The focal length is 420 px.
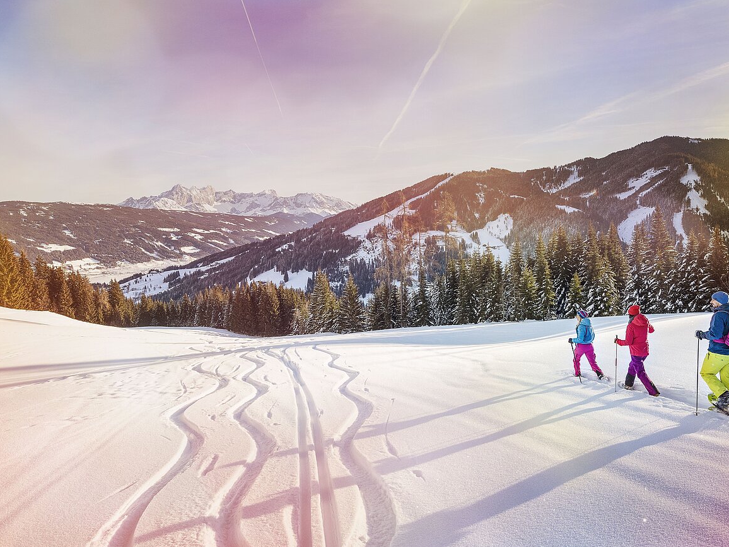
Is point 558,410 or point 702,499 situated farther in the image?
point 558,410

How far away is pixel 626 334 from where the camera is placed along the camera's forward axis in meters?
7.62

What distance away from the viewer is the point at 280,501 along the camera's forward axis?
4369 mm

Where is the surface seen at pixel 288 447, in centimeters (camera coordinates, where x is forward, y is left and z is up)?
(591, 100, -233)

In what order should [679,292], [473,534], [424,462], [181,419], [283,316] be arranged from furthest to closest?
1. [283,316]
2. [679,292]
3. [181,419]
4. [424,462]
5. [473,534]

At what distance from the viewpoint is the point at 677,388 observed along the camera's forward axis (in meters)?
7.74

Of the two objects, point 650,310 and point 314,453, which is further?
point 650,310

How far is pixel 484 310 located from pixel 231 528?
147 feet

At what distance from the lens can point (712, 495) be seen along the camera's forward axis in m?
3.79

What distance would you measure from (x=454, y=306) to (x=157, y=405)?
4386 cm

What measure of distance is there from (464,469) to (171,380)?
9.03 meters

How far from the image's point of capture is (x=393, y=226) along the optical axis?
4941 cm

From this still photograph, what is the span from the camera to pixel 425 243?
52209 mm

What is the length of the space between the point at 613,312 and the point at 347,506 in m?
43.7

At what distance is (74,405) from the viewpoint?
339 inches

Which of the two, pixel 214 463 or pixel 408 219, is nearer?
pixel 214 463

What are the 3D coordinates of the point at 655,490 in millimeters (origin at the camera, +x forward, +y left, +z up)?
(3974, -2766, -2035)

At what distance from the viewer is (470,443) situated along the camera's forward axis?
562 cm

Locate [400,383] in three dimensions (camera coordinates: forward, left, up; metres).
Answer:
(9.81, -0.89, -2.49)

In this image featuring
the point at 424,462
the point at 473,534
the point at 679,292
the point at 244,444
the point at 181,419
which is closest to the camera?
the point at 473,534

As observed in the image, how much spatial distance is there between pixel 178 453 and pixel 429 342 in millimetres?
14330

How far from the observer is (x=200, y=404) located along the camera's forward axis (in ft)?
28.0

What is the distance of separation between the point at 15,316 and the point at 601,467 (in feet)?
94.3
